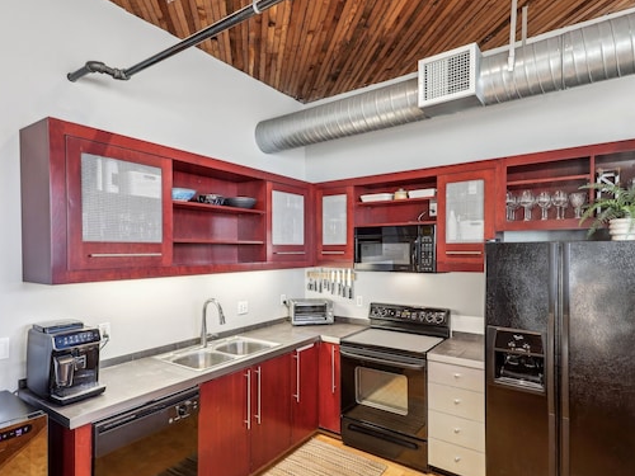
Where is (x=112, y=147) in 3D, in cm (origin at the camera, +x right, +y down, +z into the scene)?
(-116, -51, 209)

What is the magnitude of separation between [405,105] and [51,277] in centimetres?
243

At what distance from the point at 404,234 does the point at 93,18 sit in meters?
2.62

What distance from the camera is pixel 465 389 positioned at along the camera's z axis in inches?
99.1

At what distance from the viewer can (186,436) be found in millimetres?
2076

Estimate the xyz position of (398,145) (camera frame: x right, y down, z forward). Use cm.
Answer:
(76, -87, 351)

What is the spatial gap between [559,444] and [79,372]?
8.85 ft

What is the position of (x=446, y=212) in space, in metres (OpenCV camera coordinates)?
(1.01, -0.20, 2.91)

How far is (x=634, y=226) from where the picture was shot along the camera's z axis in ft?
6.90

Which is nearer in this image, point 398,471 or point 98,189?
point 98,189

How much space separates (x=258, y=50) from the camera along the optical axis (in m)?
2.94

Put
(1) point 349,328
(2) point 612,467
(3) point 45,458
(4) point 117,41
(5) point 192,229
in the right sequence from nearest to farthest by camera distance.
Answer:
(3) point 45,458
(2) point 612,467
(4) point 117,41
(5) point 192,229
(1) point 349,328

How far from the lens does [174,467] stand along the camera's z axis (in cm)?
201

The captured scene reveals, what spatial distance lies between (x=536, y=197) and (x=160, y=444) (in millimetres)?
2896

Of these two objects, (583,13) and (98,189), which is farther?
(583,13)

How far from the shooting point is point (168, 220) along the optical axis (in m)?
2.36

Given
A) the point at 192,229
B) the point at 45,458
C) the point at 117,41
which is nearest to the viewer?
the point at 45,458

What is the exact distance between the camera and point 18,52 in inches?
79.5

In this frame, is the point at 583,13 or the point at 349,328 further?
the point at 349,328

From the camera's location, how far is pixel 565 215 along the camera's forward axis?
265 centimetres

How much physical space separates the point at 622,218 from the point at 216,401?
2.66 meters

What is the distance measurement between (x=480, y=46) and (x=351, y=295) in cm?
237

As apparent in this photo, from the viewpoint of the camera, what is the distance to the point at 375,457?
2.86 meters
